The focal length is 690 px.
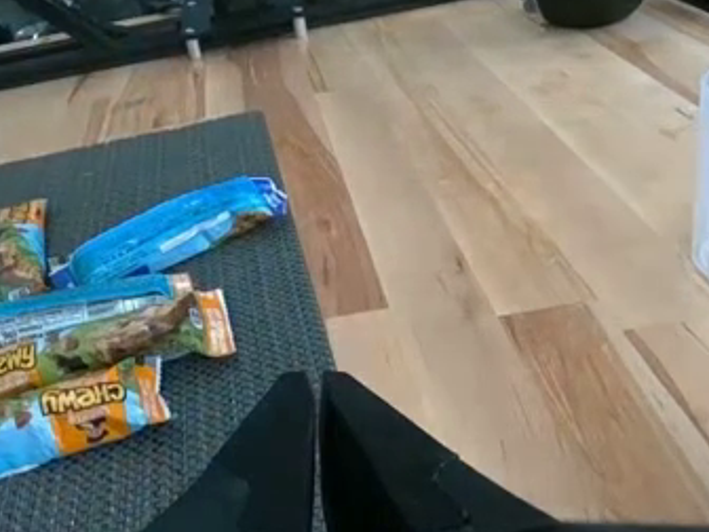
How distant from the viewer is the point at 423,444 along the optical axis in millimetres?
80

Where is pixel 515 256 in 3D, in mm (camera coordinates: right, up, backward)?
(75, 4, -348)

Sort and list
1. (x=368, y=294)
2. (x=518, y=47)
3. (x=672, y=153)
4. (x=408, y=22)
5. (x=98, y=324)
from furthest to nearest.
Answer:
(x=408, y=22) → (x=518, y=47) → (x=672, y=153) → (x=368, y=294) → (x=98, y=324)

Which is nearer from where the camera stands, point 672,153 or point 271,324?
point 271,324

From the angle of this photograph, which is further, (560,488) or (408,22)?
(408,22)

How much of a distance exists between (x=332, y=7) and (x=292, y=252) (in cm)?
40.9

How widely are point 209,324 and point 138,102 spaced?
0.343 metres

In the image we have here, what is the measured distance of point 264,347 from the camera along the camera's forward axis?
0.303 metres

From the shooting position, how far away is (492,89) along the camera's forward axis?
520 mm

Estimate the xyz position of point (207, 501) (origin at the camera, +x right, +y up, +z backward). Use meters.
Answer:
(-0.014, -0.022, -0.064)

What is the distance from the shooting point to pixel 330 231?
1.245 ft

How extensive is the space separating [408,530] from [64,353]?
248 millimetres

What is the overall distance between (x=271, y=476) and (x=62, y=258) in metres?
0.347

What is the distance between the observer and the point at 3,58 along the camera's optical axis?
664mm

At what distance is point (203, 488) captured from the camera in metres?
0.067

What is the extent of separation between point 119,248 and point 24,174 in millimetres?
189

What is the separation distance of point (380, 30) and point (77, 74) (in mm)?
298

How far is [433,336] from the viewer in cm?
30.3

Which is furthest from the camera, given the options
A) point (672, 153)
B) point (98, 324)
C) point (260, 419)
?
point (672, 153)

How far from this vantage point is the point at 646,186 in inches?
15.35

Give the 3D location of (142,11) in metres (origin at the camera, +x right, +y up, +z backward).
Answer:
(-0.237, 0.285, -0.749)

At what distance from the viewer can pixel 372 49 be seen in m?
0.619

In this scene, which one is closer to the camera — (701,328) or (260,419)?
(260,419)
